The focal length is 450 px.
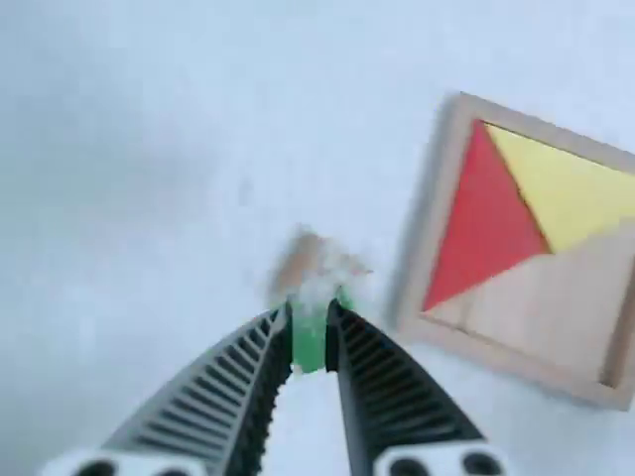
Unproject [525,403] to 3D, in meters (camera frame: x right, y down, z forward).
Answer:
(0.101, 0.080, 0.220)

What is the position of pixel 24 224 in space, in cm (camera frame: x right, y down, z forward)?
(-13.6, -0.7, 20.9)

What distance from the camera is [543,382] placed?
21.2cm

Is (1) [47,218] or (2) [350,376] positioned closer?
(2) [350,376]

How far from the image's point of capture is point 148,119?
0.686ft

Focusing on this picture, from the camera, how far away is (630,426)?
0.221m

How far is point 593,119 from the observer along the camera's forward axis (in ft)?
0.713

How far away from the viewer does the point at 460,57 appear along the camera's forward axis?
214 millimetres

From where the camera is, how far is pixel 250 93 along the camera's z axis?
21.1 cm

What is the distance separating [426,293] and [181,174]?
0.417 feet

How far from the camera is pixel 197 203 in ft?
0.691

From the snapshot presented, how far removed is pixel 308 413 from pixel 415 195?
0.116m

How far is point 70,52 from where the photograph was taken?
20.8cm

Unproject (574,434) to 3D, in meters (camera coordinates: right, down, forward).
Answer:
(0.127, 0.096, 0.221)

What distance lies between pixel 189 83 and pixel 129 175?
51 mm

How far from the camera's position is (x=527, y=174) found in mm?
211

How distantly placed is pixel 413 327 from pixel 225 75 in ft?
0.480

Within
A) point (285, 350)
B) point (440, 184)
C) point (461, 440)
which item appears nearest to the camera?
point (461, 440)

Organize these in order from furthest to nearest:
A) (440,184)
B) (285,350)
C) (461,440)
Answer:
1. (440,184)
2. (285,350)
3. (461,440)

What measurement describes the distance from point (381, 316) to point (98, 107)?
0.165 metres

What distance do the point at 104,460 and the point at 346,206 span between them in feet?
0.515

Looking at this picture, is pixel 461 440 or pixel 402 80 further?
pixel 402 80
